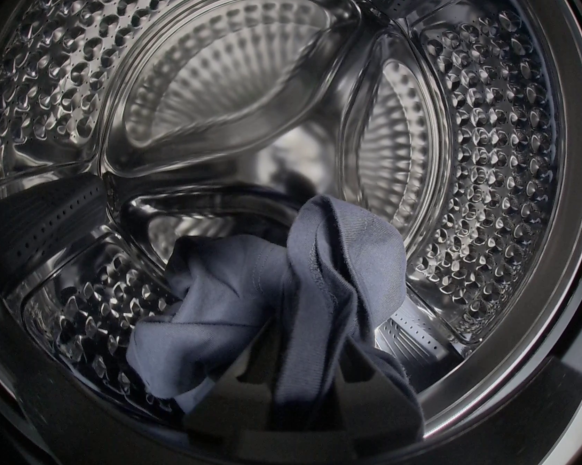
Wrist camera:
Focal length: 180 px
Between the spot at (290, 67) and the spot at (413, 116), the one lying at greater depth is the spot at (413, 116).
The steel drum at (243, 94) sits 15.2 cm from the camera.
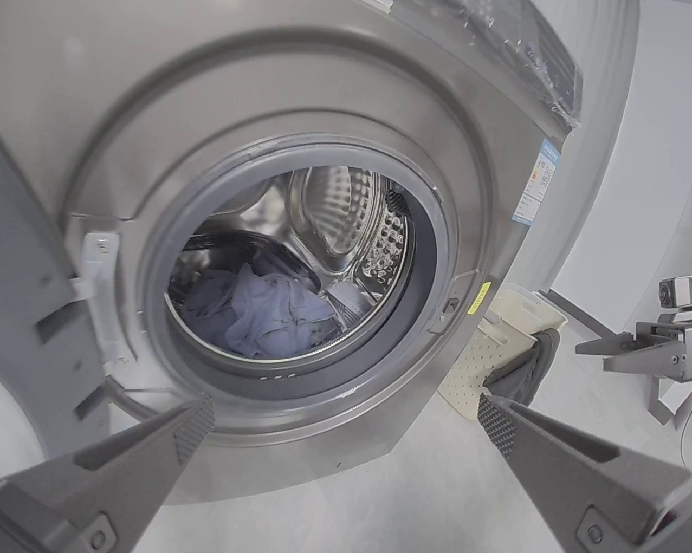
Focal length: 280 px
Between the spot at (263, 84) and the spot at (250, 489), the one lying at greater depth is the spot at (250, 489).
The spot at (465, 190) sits 27.1 cm from the camera.
